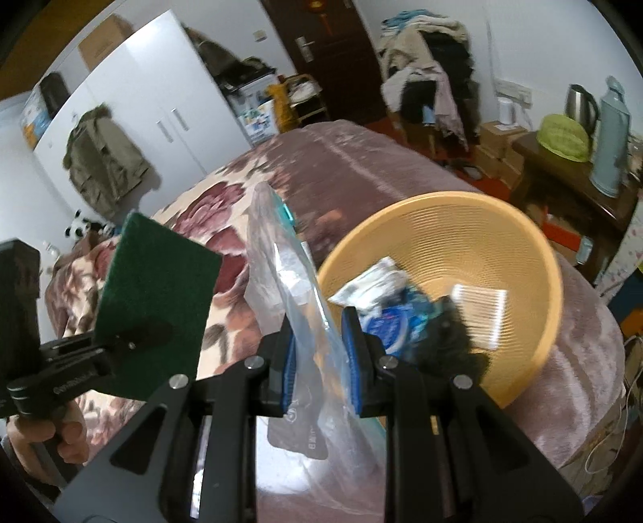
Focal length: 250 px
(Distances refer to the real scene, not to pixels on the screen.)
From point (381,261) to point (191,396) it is 30.4 centimeters.
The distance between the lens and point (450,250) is 30.7 centimeters.
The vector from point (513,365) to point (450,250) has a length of 18.3 centimeters.
